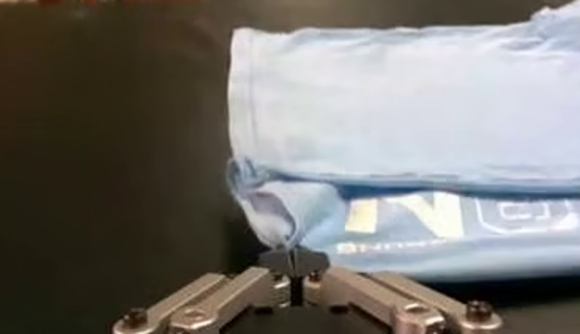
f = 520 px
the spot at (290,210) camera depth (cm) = 27.4
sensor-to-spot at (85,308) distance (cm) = 24.0
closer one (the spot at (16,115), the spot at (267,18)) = spot at (16,115)
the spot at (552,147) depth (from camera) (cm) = 33.5
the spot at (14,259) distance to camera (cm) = 26.1
